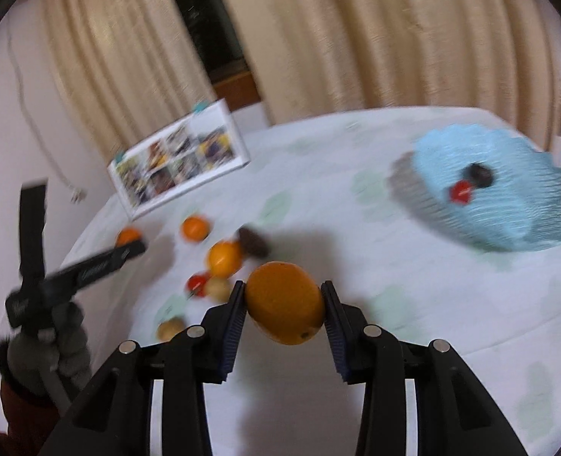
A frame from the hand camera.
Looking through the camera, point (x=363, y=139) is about 38 cm away.
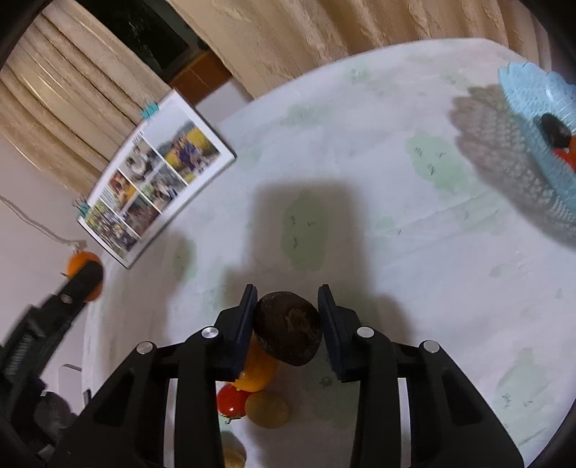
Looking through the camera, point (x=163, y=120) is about 25 cm away.
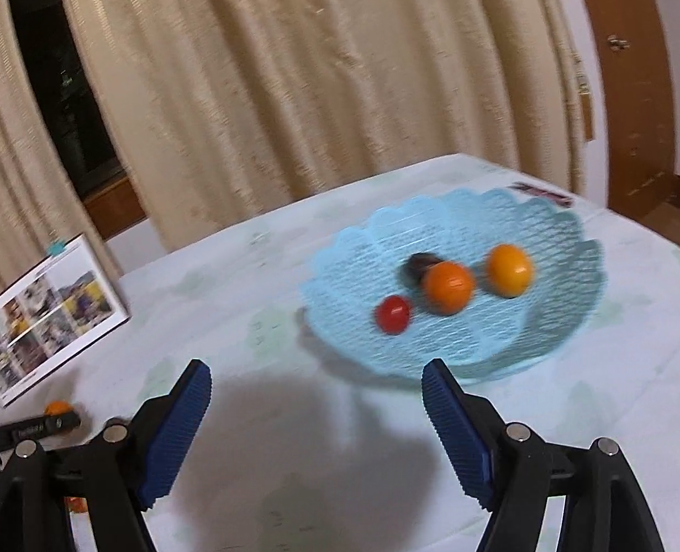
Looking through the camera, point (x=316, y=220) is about 48 cm away.
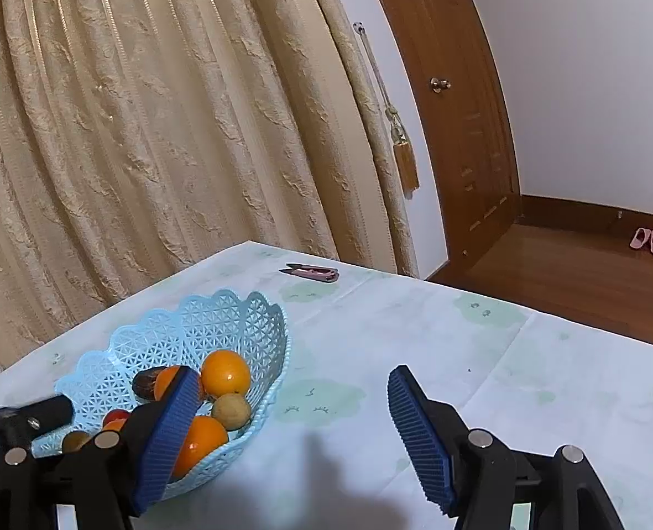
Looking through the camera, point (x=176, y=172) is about 74 cm away.
